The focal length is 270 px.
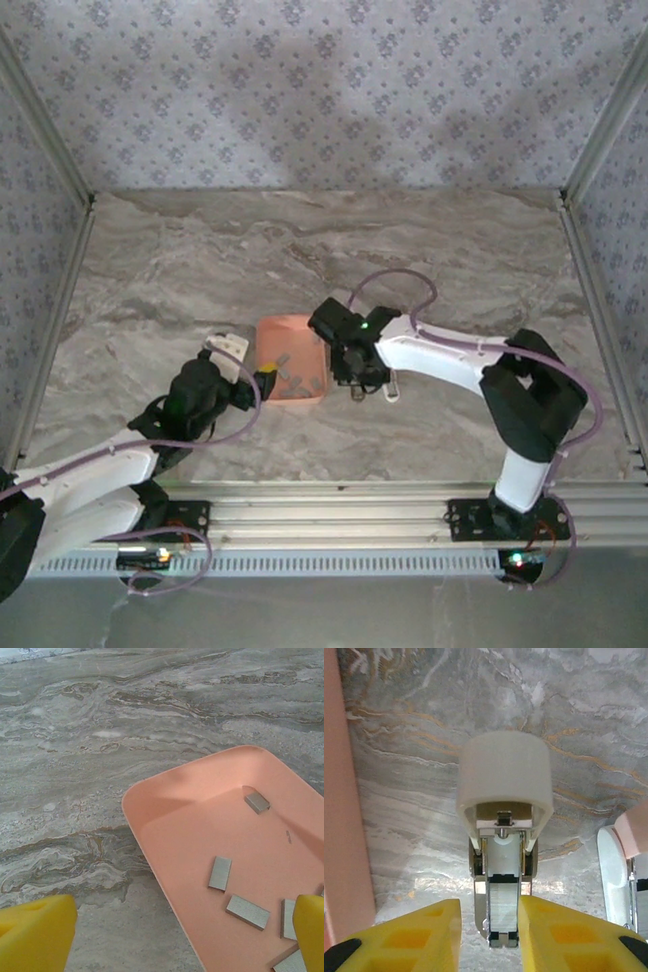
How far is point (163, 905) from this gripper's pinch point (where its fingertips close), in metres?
0.099

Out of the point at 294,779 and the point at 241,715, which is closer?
the point at 294,779

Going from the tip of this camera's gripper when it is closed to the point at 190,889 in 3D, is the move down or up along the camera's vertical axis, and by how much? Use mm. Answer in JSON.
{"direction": "down", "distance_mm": 22}

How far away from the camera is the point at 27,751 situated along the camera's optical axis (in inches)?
11.88

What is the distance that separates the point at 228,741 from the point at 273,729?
0.061 m

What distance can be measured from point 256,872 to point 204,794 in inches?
3.22

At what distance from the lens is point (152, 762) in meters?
0.279

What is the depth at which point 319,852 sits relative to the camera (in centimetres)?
19.4

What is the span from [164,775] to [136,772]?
71 mm

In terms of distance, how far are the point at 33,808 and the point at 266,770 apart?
0.691 ft

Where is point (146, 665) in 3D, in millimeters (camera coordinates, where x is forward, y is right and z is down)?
(423, -24, -230)

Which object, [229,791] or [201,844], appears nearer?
[201,844]

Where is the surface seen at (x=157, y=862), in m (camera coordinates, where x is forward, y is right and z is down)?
(0.204, -0.004, 0.041)

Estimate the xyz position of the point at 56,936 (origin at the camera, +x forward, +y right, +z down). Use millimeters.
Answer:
(83, -32, 39)

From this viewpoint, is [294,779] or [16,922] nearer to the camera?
[16,922]

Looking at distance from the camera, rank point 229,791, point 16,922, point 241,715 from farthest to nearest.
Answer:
1. point 241,715
2. point 229,791
3. point 16,922

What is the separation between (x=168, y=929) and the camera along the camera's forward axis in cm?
17.6

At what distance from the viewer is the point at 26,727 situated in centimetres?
33.1

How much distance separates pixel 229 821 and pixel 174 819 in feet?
0.156

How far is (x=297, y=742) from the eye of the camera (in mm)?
288

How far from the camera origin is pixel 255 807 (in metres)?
0.227

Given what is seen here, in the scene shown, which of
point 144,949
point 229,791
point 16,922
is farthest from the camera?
point 229,791

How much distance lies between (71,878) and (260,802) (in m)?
0.167

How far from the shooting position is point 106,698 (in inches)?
14.34

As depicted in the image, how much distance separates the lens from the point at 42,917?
76 millimetres

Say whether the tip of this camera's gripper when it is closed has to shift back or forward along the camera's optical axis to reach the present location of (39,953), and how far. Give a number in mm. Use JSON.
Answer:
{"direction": "back", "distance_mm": 18}

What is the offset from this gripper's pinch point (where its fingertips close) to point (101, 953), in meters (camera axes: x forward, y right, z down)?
(0.077, -0.046, 0.056)
